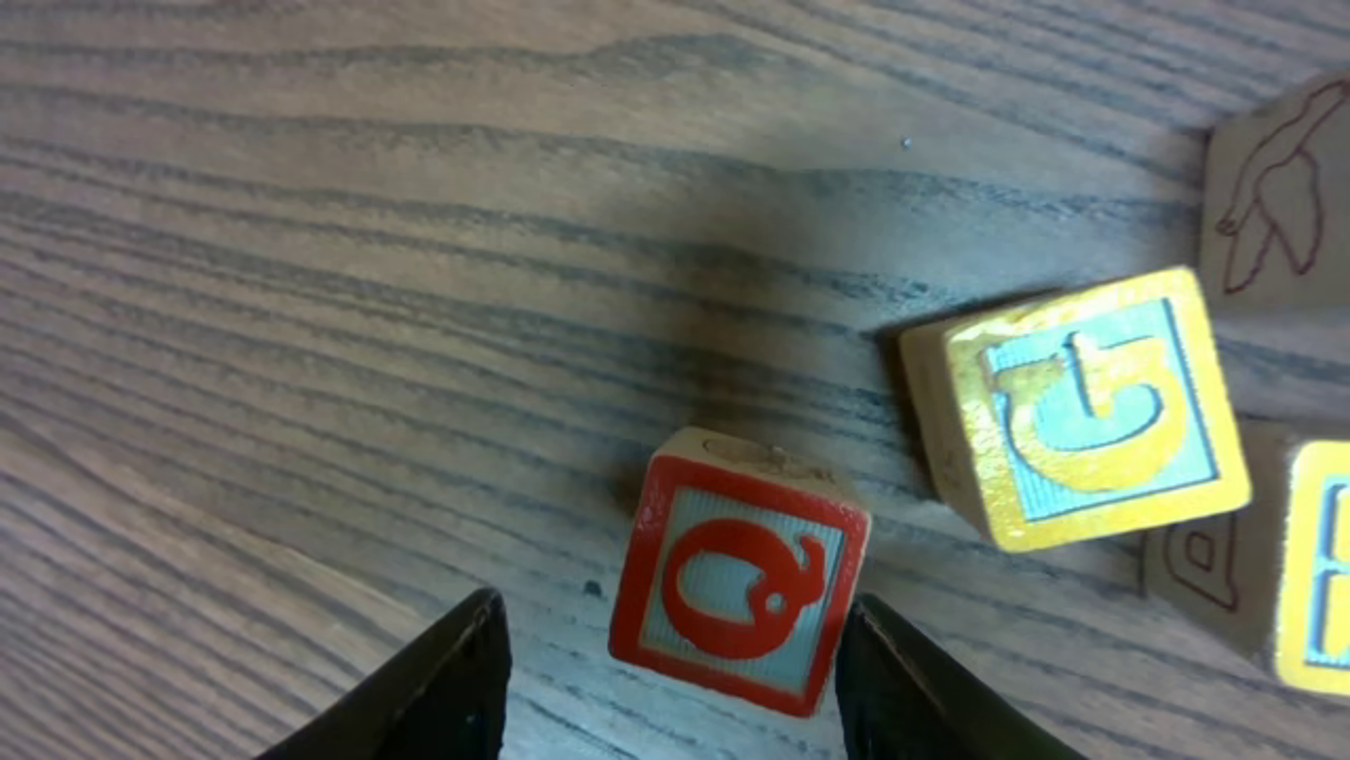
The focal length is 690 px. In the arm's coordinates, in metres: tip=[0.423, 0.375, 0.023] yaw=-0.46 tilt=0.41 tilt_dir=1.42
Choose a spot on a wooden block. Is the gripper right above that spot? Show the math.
Wooden block: pixel (747, 541)
Going straight down, the gripper lands at: (667, 628)
Offset right in the picture ≈ 0.011 m
Offset up in the picture ≈ 0.014 m
Picture right, in the arm's axes = (cos(yaw), sin(yaw)) = (cos(-0.46), sin(-0.46)) = (0.896, -0.444)
Picture up, in the arm's axes = (-sin(yaw), cos(yaw)) = (0.444, 0.896)
Move = offset right · picture right + offset up · picture up = 0.011 · (0.896, -0.444) + 0.014 · (0.444, 0.896) = (0.016, 0.008) m
Target = tip + move = (0.423, 0.375) + (0.016, 0.008) = (0.439, 0.383) m
Distance to move = √(0.016² + 0.008²) = 0.018 m
Lined up (within 0.02 m)? 0.018 < 0.02, so yes
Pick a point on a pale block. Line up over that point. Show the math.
Pale block: pixel (1277, 169)
Going straight down, the gripper lands at: (667, 628)
Offset right in the picture ≈ 0.080 m
Offset up in the picture ≈ 0.063 m
Picture right, in the arm's axes = (cos(yaw), sin(yaw)) = (cos(-0.46), sin(-0.46)) = (0.896, -0.444)
Picture up, in the arm's axes = (-sin(yaw), cos(yaw)) = (0.444, 0.896)
Move = offset right · picture right + offset up · picture up = 0.080 · (0.896, -0.444) + 0.063 · (0.444, 0.896) = (0.100, 0.021) m
Target = tip + move = (0.423, 0.375) + (0.100, 0.021) = (0.523, 0.396) m
Distance to move = √(0.100² + 0.021²) = 0.102 m
Lined up before moving (within 0.02 m)? 0.102 ≥ 0.02, so no
